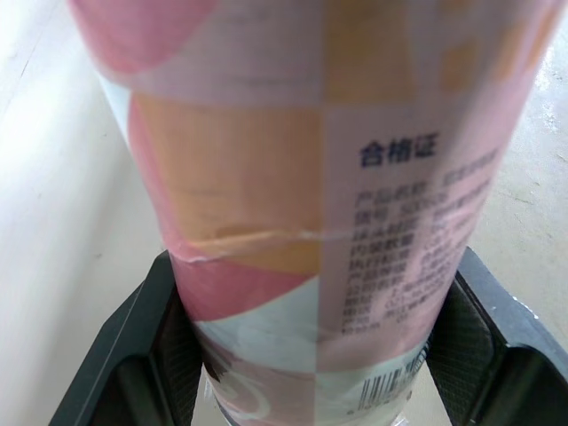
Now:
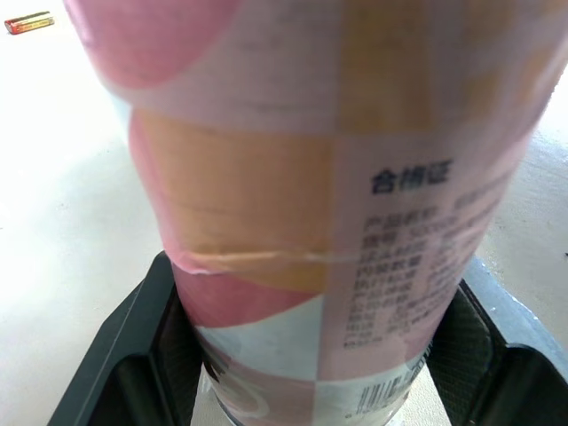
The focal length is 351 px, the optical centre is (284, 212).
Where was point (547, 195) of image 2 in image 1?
out of view
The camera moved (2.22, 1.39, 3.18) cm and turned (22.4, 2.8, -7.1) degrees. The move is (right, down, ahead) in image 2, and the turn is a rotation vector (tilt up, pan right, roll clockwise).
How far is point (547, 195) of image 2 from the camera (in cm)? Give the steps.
In image 1: out of view, so can't triangulate
Depth by eye ≈ 15.6 cm
